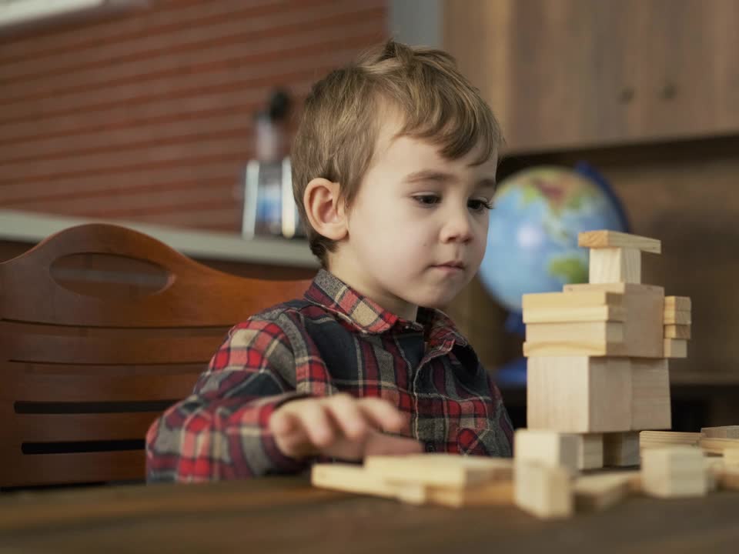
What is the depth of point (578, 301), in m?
1.165
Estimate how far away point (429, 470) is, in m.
1.037
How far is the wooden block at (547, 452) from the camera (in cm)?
109.9
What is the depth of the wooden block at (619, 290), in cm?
117.7
